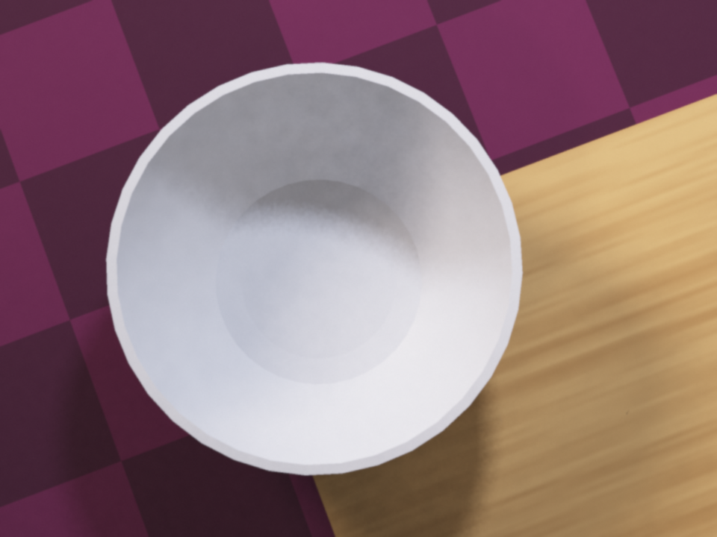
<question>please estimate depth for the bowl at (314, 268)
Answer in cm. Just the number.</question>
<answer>58.9</answer>
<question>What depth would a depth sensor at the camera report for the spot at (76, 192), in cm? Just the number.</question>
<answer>59.8</answer>
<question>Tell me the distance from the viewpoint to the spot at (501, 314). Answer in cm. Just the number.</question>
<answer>55.1</answer>
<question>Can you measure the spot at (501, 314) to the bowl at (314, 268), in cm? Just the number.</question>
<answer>7.0</answer>
